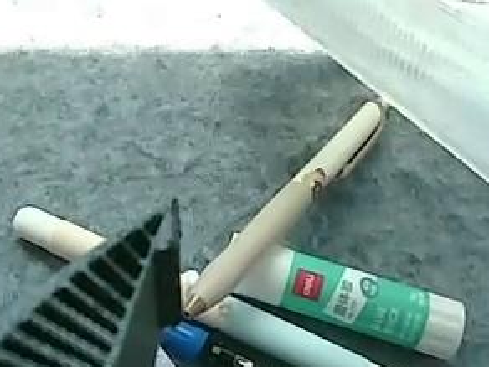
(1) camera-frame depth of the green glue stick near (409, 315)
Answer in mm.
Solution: The green glue stick near (409, 315) sits about 245mm away.
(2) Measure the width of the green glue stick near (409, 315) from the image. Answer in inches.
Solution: I'd say 0.7in.
